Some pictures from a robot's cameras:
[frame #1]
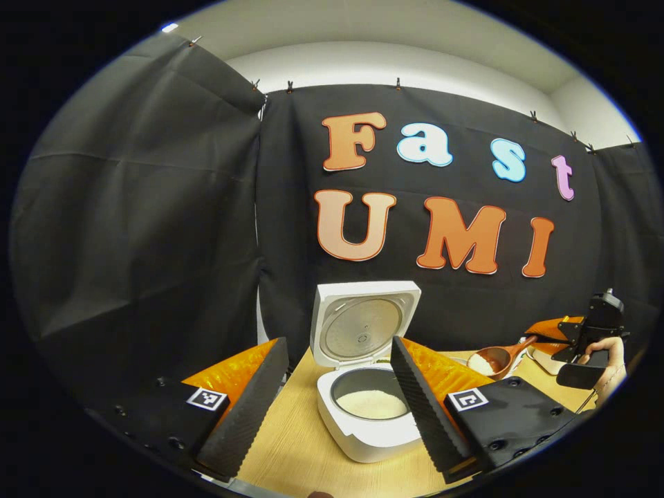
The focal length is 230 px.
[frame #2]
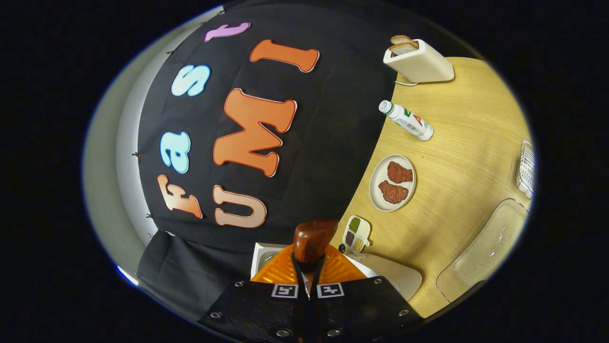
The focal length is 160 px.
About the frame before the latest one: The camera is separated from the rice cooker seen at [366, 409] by 38.6 centimetres.
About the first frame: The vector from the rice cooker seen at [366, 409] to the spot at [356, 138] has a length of 100.5 centimetres.
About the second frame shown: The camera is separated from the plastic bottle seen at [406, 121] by 32.3 centimetres.
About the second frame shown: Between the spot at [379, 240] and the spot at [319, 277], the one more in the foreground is the spot at [319, 277].
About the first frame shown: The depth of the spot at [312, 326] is 36.9 centimetres.
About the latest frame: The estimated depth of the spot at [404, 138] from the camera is 46.6 centimetres.
